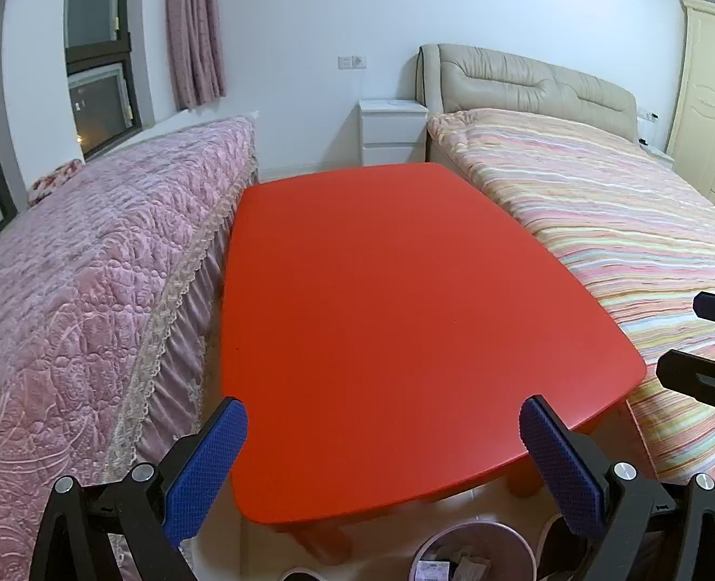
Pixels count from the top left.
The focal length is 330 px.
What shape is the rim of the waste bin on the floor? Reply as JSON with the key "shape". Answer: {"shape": "round"}
Could you tell me how far apart the spot at pixel <536, 476> and the spot at pixel <518, 106> really are, in centimetres? Leave out the unit. Answer: 182.5
How far apart are the bare red bench near <380, 296> and the spot at pixel <184, 144> in real space, point to point, in centimetres? Leave out the unit. Answer: 51.3
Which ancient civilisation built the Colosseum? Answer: The ancient Romans built the Colosseum.
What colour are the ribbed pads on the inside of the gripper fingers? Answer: The ribbed pads are dark blue.
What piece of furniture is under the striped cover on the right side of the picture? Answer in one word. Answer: Bed
